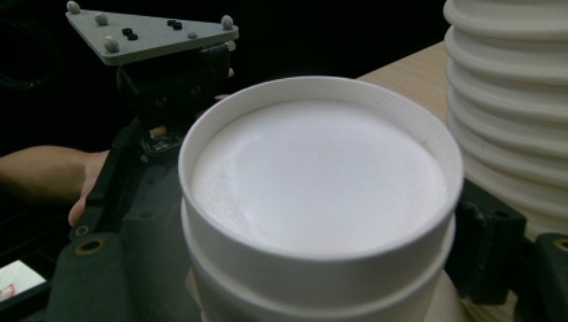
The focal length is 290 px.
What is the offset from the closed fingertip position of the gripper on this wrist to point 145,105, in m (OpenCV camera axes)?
(-0.077, -0.034, 0.030)

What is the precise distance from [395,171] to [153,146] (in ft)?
0.410

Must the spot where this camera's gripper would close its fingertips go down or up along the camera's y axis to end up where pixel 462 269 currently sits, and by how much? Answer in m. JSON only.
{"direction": "down", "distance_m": 0.022}

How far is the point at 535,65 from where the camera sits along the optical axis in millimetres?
77

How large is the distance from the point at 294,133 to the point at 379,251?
0.040 meters

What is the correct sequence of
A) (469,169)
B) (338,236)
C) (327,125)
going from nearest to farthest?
(338,236), (327,125), (469,169)

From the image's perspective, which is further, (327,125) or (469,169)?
(469,169)

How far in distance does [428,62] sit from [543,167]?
0.425m

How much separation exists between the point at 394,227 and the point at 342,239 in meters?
0.012

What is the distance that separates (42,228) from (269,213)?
0.397m

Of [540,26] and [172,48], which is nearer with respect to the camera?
[540,26]

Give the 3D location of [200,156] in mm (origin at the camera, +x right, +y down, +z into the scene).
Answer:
(-22, -1, 75)

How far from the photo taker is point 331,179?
71 mm

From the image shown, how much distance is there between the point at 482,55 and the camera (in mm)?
90

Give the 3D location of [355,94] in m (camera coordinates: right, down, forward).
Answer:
(0.022, -0.020, 0.087)

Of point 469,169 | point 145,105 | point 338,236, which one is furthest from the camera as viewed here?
point 145,105

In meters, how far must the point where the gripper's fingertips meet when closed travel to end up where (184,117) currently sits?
0.086

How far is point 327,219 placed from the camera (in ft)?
0.211

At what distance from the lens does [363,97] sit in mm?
86

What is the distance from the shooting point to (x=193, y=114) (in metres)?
0.164

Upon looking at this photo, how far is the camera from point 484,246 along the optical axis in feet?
0.228

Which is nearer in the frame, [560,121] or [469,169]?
[560,121]

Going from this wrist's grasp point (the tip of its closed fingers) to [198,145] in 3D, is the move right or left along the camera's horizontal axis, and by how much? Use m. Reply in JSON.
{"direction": "left", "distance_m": 0.031}

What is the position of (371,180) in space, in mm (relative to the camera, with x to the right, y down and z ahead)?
(21, 5, 70)

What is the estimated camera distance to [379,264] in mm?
52

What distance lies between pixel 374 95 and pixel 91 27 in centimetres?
13.8

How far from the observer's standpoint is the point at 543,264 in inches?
2.40
